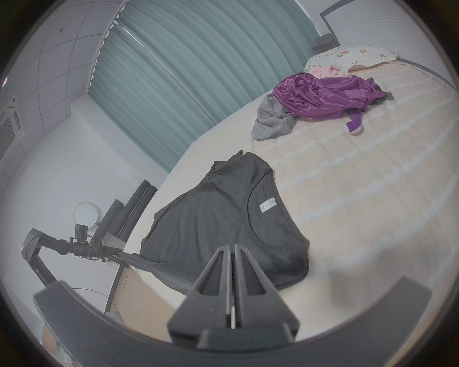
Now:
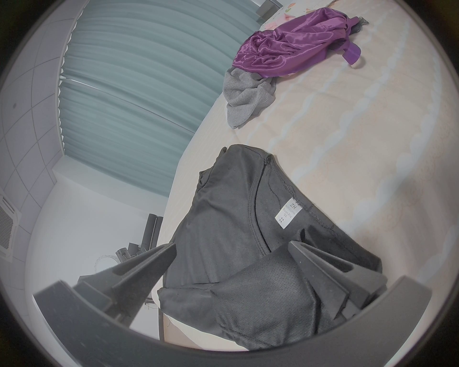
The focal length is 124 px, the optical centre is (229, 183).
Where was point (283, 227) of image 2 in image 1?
[262, 211]
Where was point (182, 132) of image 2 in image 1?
[204, 118]
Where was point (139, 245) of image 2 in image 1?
[124, 204]
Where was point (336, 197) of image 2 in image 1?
[297, 204]
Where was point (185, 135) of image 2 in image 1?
[206, 122]
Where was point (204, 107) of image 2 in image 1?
[234, 105]
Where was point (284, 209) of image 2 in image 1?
[266, 202]
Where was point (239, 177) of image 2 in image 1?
[245, 176]
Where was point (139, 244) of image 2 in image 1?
[124, 204]
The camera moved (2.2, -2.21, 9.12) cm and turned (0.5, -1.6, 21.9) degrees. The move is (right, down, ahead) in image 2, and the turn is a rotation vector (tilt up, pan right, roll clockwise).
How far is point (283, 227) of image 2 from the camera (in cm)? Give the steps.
Match in image 1: (262, 211)
Lens distortion: too large to triangulate
Depth ≈ 12.4 cm
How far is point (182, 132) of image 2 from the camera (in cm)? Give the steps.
Match in image 1: (204, 118)
Lens distortion: too large to triangulate
Depth ≈ 157.1 cm
